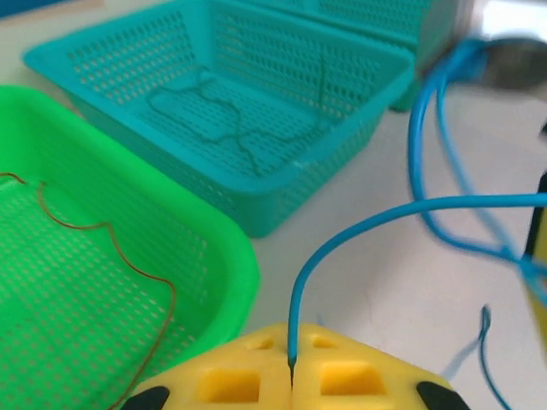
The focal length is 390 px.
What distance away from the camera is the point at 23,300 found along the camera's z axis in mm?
317

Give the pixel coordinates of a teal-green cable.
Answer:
(237, 136)

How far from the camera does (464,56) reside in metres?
0.11

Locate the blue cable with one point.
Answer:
[366, 223]

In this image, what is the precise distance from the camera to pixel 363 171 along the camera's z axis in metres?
0.42

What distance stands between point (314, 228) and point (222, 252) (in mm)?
146

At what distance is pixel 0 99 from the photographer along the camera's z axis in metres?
0.37

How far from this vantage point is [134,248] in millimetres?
332

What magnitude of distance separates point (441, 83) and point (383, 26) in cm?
61.0

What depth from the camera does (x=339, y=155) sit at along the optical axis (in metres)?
0.36

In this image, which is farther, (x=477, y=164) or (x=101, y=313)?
(x=477, y=164)

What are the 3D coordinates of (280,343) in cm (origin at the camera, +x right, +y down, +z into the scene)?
(0.1, 2.9, 8.1)

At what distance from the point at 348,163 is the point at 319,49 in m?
0.14

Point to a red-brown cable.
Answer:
(119,249)

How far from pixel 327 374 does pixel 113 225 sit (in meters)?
0.31

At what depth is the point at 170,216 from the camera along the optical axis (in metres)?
0.27

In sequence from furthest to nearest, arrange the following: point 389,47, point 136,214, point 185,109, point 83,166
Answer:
point 185,109 > point 389,47 > point 83,166 > point 136,214

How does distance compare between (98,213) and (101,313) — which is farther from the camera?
(98,213)

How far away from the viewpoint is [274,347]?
0.08 metres

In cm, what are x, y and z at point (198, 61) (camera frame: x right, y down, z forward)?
(-10.9, -20.8, 56.3)
